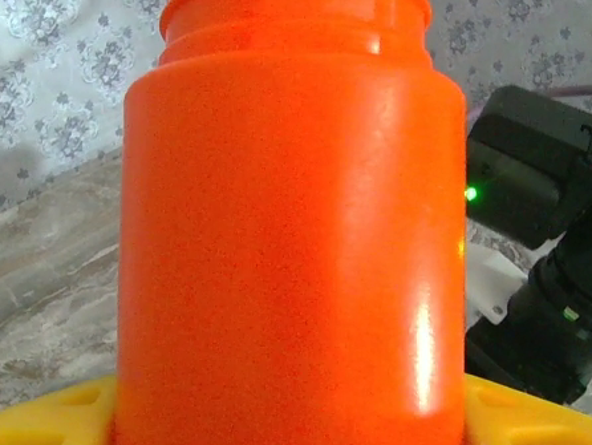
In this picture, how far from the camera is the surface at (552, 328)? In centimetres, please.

~28.6 centimetres

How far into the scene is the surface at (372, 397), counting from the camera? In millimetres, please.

~60 millimetres

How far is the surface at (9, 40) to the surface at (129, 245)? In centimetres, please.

~46.1 centimetres

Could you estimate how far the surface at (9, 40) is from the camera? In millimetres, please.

~436 millimetres

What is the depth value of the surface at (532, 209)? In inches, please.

~10.1 inches

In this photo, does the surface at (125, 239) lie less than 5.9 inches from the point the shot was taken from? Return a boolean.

true

